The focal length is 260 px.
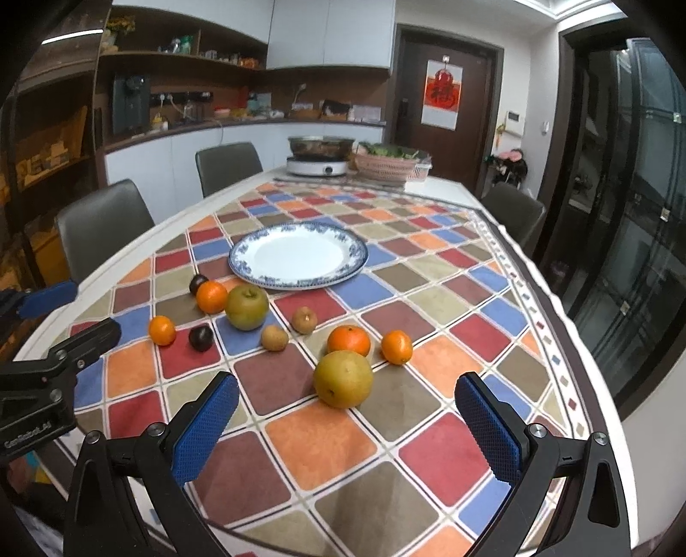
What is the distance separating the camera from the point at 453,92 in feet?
5.704

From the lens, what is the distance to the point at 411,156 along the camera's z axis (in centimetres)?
88.9

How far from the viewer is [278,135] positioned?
1.844 m

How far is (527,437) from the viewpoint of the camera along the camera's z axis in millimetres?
60

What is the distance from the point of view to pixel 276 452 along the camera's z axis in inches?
6.79

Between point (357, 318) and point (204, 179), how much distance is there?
2.937 ft

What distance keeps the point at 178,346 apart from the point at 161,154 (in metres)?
1.146

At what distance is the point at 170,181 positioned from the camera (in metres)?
0.977

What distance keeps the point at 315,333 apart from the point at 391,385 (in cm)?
9.9

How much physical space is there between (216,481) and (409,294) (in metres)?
0.311

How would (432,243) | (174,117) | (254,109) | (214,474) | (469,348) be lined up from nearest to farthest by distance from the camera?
1. (214,474)
2. (469,348)
3. (432,243)
4. (174,117)
5. (254,109)

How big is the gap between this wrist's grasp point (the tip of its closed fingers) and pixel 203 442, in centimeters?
7.8

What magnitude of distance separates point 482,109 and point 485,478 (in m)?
2.720

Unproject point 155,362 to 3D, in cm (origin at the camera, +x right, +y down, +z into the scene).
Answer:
(-20.2, 7.1, 22.0)

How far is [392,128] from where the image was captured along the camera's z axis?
197.4 cm

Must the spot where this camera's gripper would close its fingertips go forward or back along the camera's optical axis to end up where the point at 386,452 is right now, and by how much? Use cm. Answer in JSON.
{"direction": "forward", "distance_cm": 5.1}

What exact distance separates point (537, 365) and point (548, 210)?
74.41 inches

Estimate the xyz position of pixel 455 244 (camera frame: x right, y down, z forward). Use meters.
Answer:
(0.227, -0.106, 0.513)

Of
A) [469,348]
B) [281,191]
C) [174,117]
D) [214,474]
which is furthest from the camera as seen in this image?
[174,117]

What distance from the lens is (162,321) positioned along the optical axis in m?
0.234

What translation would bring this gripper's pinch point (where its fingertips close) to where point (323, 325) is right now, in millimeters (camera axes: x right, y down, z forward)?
(-27, -3, 163)

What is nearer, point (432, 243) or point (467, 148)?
point (432, 243)

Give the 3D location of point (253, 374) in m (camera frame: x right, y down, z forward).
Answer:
(-0.088, 0.074, 0.231)

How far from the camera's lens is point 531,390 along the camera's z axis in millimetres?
228

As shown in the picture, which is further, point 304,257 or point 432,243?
point 432,243

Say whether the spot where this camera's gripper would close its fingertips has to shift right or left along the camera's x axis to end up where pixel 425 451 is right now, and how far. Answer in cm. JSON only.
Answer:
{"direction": "right", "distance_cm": 6.2}

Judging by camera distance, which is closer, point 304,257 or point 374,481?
point 374,481
